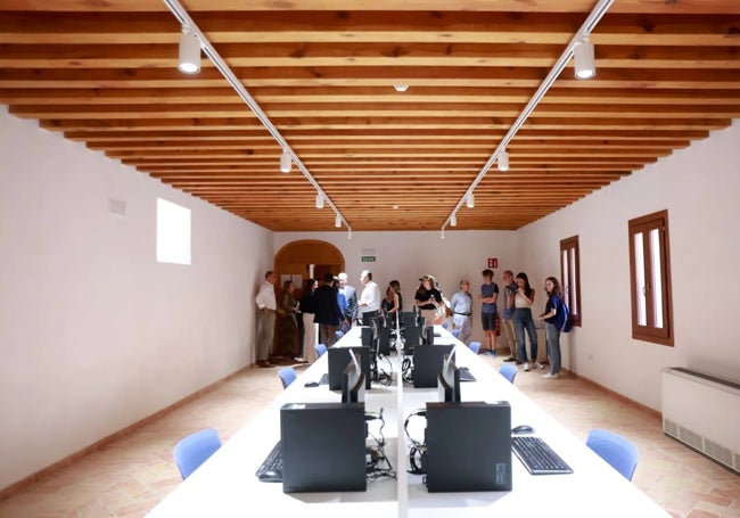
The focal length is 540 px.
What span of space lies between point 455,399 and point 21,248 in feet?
12.0

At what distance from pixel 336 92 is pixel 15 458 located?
3603 mm

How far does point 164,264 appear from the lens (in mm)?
6785

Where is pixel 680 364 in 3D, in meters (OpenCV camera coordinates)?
(3.17, 1.08, 5.51)

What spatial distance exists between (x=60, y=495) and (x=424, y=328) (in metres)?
3.21

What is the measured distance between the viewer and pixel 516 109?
4.11m

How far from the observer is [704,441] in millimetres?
4660

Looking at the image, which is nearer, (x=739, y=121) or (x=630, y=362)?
(x=739, y=121)

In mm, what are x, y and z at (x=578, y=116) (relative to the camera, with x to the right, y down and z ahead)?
(1671, -1138, 4309)

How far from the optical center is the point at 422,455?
2.06m

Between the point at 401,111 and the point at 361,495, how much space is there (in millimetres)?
2956

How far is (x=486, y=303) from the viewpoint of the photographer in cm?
1152

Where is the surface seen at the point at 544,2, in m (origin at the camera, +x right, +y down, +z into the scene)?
(0.85, -1.25, 2.62)

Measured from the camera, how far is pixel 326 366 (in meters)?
4.68

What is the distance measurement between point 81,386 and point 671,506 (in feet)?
16.0

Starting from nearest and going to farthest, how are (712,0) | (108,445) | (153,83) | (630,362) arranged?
(712,0), (153,83), (108,445), (630,362)

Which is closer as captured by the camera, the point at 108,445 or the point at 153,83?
the point at 153,83

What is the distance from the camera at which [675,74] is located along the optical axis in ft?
11.4

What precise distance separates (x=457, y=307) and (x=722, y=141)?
7004 millimetres

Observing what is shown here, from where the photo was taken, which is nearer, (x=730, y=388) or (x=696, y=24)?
(x=696, y=24)

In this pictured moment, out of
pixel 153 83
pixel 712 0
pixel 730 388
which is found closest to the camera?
pixel 712 0

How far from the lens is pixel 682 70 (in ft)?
11.4

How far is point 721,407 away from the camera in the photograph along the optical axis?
4.41 metres
